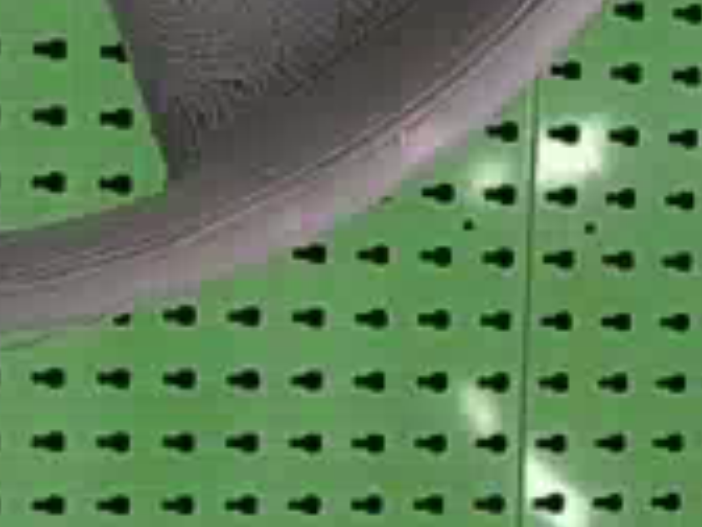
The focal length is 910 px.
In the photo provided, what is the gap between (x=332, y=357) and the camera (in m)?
0.708

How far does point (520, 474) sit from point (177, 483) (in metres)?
0.273

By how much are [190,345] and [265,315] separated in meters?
0.062

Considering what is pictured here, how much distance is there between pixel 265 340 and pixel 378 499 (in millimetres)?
158

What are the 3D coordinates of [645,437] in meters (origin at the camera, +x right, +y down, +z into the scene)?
(0.241, 0.142, 0.733)

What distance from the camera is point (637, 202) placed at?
72.4cm

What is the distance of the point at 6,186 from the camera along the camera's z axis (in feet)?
2.237

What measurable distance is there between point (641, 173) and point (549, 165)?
0.076 metres

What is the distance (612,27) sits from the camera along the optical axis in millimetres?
716

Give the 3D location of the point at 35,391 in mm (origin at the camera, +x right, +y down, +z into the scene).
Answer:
(-242, 98, 689)

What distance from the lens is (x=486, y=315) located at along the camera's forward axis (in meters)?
0.720

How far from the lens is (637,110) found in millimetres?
720

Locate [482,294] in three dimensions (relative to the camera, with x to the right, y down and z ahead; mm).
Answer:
(104, 25, 717)

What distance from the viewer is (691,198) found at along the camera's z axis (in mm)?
735

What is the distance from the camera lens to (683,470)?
28.96 inches

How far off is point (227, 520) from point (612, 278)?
1.187 feet

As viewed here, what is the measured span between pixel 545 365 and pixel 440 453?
0.110 m

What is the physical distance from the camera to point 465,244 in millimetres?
714
